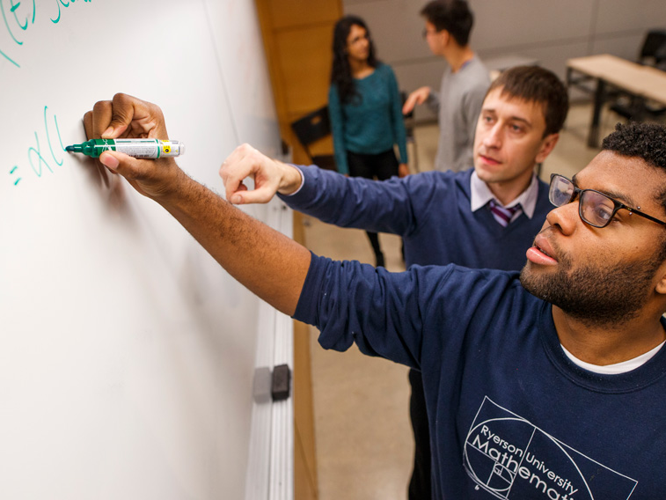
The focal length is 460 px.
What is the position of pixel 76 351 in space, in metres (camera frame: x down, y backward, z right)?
(0.11, -0.49, -0.27)

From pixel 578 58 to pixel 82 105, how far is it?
6557 millimetres

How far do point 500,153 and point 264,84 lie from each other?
225 cm

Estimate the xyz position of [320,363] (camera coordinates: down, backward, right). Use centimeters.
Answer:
(71, -287, -7)

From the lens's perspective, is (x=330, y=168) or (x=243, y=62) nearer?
(x=243, y=62)

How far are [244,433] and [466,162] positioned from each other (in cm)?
180

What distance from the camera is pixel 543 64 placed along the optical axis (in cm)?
569

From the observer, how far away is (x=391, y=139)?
308cm

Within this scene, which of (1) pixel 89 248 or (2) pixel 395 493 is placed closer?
(1) pixel 89 248

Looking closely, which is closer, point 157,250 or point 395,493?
point 157,250

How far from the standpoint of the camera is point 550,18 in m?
5.46

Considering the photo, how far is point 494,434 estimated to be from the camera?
882mm

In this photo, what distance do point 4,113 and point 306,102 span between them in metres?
4.28

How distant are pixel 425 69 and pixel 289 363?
5097 mm

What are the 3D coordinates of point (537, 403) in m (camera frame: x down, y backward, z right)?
(0.29, -0.84, 0.39)

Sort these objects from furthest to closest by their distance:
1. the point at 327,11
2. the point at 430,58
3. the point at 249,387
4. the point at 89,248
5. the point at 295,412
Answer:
the point at 430,58
the point at 327,11
the point at 295,412
the point at 249,387
the point at 89,248

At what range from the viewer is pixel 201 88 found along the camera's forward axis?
3.71ft

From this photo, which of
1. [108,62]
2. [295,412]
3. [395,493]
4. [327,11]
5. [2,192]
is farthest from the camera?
[327,11]

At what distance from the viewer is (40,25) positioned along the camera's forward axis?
1.67ft

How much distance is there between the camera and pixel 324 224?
4.19 meters

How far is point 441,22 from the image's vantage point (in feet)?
7.57

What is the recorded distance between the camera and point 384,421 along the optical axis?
2.46 meters

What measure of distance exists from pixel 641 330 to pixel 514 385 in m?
0.26
